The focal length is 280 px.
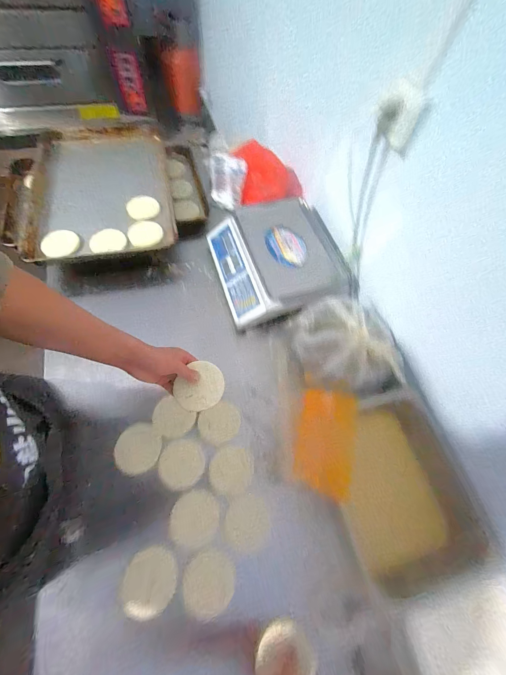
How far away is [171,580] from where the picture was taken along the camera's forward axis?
1.751 ft

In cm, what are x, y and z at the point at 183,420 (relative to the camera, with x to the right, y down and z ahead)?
(-16.4, 18.9, 66.9)

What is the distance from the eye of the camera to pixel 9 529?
41.8 cm

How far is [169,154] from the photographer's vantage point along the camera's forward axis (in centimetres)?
104.2

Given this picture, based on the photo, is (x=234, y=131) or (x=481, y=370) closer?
(x=481, y=370)

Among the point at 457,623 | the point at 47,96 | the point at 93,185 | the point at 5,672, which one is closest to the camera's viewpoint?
the point at 5,672

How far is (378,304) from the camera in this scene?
0.71 metres

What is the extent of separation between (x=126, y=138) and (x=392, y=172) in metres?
0.98

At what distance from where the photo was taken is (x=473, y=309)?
0.60m

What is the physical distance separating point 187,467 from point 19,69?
269.2 centimetres

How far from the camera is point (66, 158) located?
1049 mm

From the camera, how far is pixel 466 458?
589 millimetres

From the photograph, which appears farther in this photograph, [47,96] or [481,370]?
[47,96]

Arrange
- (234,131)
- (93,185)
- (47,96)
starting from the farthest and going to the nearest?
(47,96) > (93,185) > (234,131)

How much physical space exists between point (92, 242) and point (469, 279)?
0.98 m

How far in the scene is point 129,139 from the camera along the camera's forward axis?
1.01m

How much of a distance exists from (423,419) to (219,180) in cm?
90.7

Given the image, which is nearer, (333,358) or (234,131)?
(333,358)

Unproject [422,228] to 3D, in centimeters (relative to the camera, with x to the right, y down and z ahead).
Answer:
(37.1, -24.2, 60.1)

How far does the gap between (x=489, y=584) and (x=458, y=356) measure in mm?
401

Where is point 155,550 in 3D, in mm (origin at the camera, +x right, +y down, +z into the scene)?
(-186, 399, 561)

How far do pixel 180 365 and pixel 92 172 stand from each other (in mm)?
1070

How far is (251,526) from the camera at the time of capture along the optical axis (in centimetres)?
57.9
